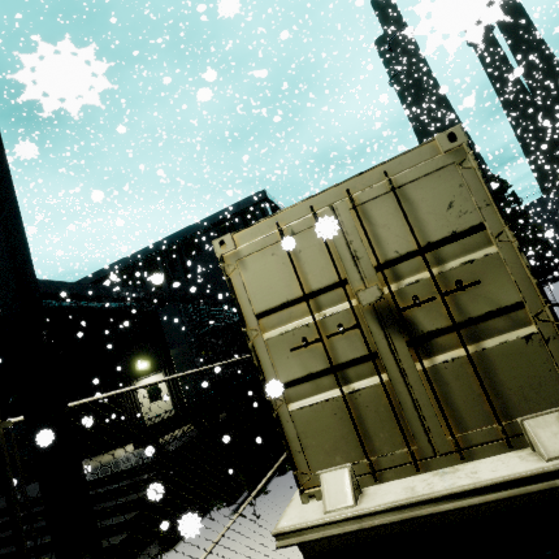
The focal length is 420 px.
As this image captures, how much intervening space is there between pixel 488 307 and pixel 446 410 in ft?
3.06

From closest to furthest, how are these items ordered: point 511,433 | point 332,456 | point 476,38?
1. point 476,38
2. point 511,433
3. point 332,456

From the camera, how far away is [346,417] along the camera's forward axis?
3844mm

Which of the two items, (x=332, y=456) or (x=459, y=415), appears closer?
(x=459, y=415)

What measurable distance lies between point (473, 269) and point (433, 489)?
1787mm

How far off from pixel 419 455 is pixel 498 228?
2.04m

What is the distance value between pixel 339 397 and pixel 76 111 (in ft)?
11.7

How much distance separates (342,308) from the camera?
393 cm

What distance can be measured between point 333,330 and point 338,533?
1.64 metres

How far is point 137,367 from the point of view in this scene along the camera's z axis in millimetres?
18070

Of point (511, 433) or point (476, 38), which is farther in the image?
point (511, 433)

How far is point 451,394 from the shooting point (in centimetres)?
362

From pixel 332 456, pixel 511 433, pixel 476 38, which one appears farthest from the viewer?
pixel 332 456

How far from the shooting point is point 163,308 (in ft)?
58.1

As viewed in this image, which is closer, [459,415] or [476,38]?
[476,38]

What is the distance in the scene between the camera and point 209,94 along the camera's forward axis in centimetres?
323

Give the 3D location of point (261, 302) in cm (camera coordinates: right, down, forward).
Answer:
(-19, 23, 415)

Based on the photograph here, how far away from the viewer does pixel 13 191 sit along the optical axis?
8.97 ft

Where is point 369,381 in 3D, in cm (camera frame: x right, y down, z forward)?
(80, 92, 383)

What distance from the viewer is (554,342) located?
3439 millimetres

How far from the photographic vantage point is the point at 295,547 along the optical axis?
267 inches

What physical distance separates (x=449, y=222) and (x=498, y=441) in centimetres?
184

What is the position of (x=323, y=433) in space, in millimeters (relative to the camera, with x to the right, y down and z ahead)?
(391, 1424, 3893)
